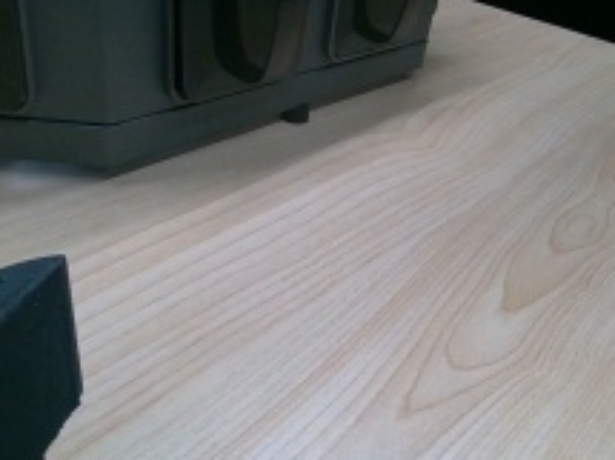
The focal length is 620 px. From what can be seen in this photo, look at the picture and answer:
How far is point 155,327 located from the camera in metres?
0.21

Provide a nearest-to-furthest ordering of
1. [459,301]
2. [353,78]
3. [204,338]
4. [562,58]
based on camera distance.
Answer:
[204,338] < [459,301] < [353,78] < [562,58]

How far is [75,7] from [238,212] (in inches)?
4.16

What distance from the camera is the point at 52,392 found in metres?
0.09

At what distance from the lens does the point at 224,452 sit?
169mm

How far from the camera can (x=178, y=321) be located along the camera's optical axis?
0.691 feet

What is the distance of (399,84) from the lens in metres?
0.44

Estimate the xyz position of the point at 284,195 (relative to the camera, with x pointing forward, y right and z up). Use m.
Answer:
(0.295, -0.011, 0.016)

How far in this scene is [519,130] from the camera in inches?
15.53

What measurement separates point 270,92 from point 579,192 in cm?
17.6

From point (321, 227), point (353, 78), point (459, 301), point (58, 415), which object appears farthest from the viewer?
point (353, 78)

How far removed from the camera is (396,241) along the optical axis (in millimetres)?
272

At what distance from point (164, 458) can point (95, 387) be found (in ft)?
0.11

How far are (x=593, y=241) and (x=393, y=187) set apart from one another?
9.8 cm

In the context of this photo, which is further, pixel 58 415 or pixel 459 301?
pixel 459 301

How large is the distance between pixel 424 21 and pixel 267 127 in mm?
151

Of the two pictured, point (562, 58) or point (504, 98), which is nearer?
point (504, 98)

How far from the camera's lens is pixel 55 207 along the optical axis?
0.27m

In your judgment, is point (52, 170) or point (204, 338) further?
point (52, 170)

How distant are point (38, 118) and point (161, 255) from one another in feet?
0.29

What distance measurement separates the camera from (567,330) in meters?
0.24

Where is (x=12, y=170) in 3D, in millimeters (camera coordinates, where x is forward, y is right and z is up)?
(288, -137, 28)

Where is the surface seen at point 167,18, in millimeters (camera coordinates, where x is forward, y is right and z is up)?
(265, -60, 90)
